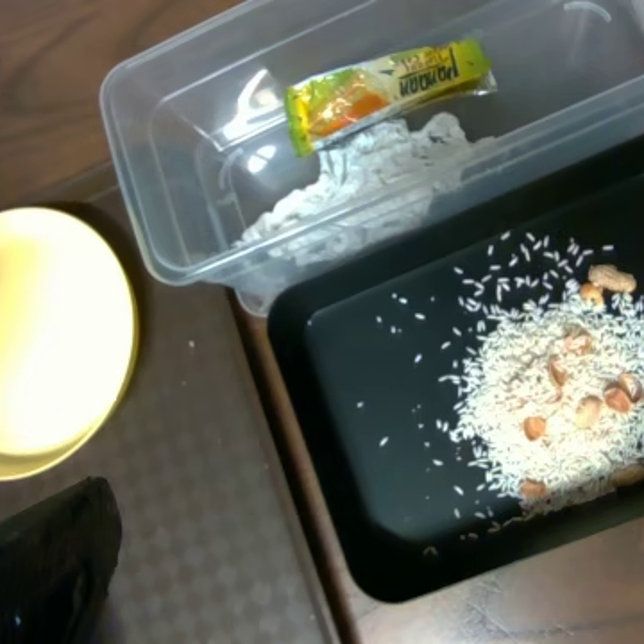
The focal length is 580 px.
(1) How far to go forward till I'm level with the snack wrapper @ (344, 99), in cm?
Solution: Around 31.9 centimeters.
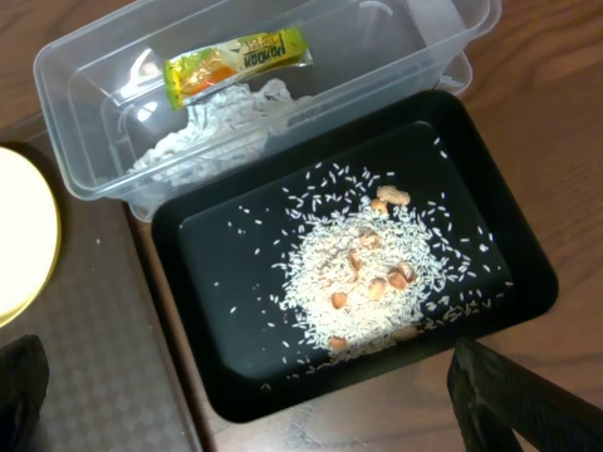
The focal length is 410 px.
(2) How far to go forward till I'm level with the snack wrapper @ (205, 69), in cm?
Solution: Around 31.9 centimeters.
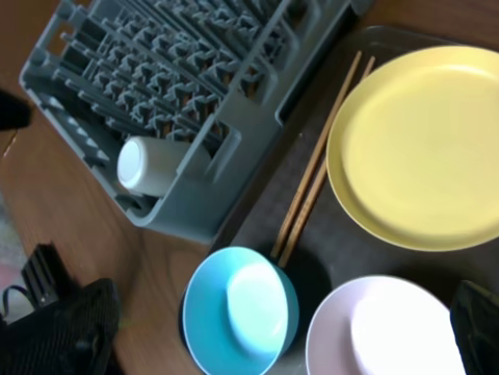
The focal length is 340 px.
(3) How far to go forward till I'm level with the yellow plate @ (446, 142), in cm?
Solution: Around 21.8 centimeters.
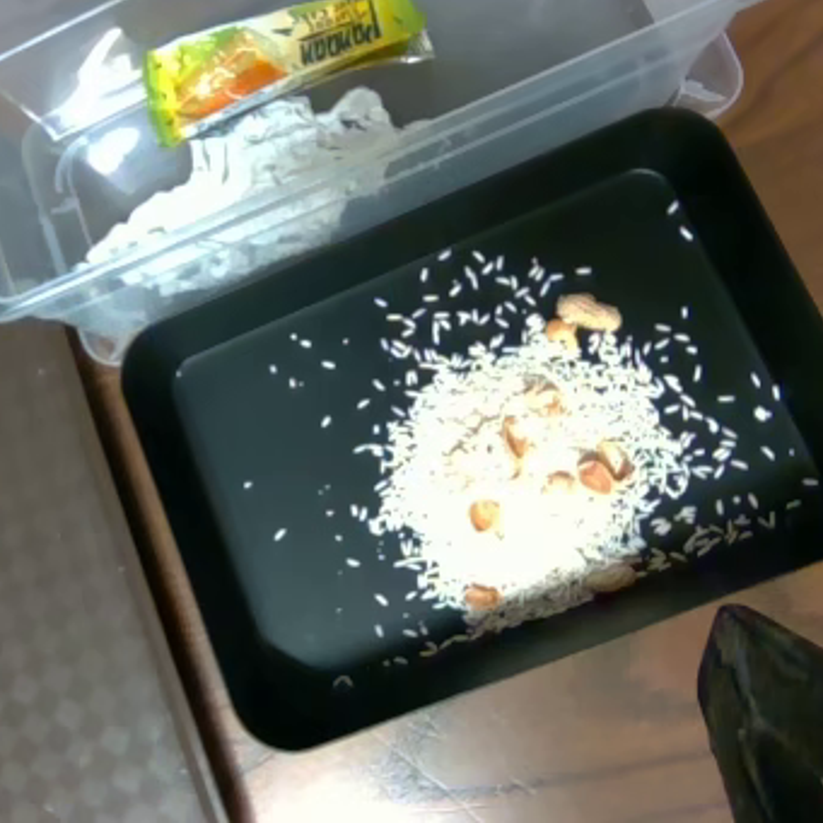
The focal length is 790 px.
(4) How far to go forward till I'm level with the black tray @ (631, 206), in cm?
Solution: Around 28.5 centimeters.
